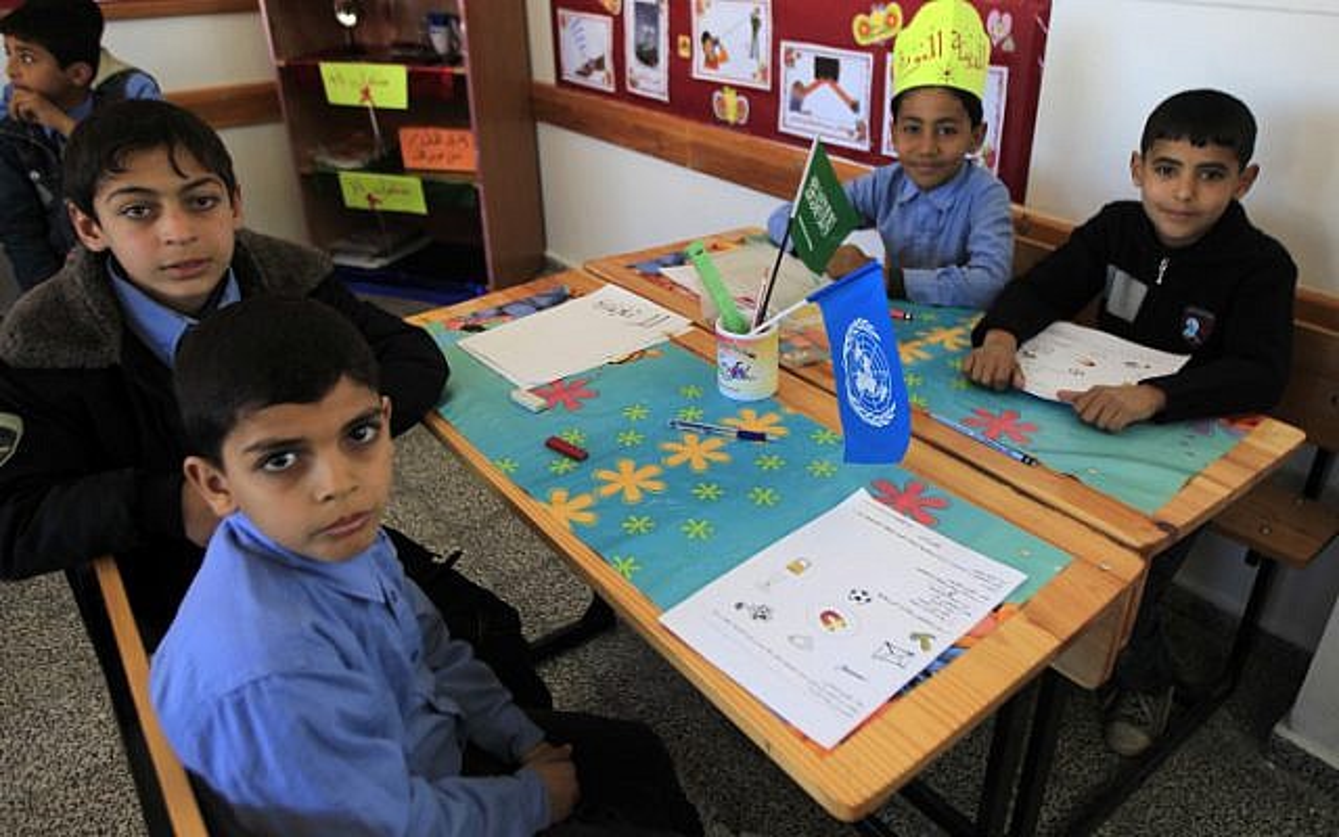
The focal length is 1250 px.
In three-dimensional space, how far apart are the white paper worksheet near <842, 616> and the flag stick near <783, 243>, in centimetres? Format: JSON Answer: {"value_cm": 44.4}
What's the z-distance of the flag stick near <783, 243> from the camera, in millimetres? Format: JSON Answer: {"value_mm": 1266}
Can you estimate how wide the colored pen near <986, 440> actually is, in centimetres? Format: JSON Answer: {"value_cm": 1.0}
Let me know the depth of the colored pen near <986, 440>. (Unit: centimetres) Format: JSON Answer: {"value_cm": 119.0}
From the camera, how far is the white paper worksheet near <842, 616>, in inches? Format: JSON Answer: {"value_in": 38.1}
